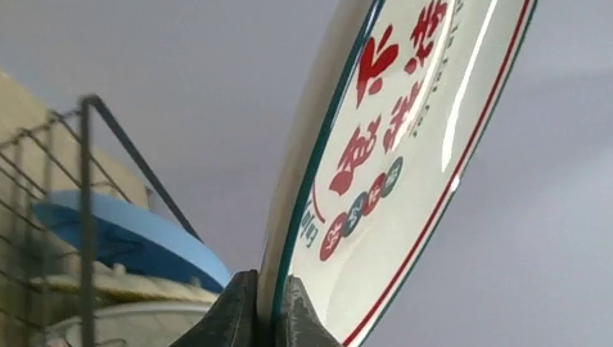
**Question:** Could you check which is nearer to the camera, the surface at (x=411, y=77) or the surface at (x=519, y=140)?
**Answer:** the surface at (x=411, y=77)

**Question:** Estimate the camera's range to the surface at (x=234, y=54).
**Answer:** roughly 25.6 inches

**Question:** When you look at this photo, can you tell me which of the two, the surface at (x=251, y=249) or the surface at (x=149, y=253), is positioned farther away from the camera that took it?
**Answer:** the surface at (x=251, y=249)

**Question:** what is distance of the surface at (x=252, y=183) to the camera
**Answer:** roughly 39.6 inches

